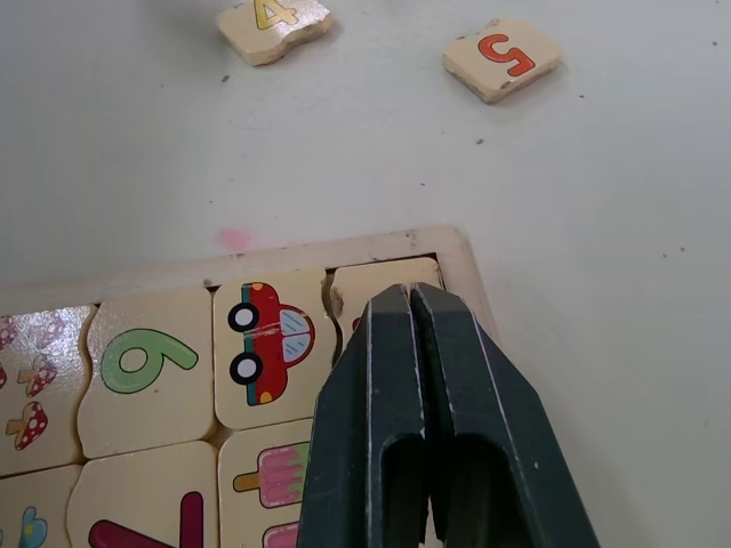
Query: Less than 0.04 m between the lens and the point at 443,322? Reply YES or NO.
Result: NO
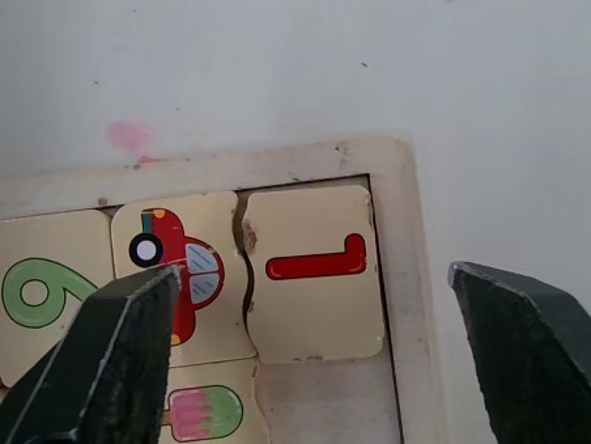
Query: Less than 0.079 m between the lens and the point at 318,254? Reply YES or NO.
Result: NO
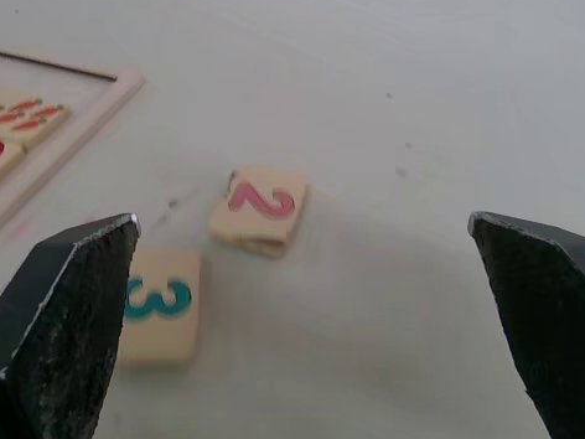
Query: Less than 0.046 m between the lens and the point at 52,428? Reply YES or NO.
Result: NO
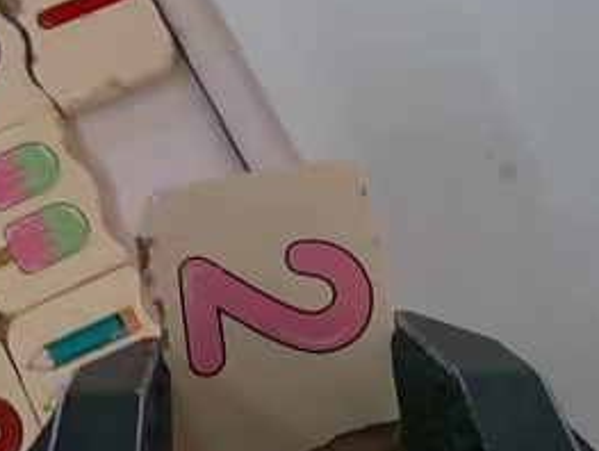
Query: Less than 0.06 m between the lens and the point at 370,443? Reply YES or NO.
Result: NO
